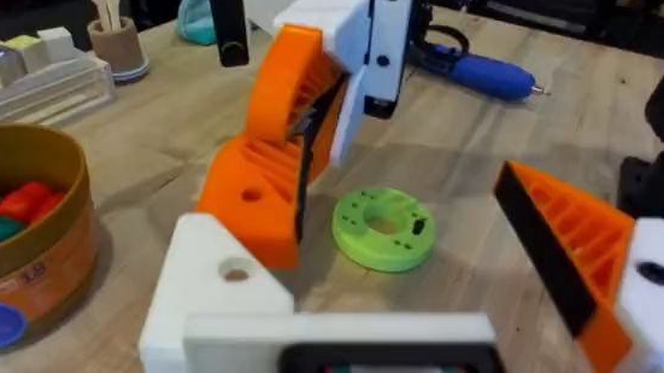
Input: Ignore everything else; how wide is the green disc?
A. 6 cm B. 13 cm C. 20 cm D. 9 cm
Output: D.
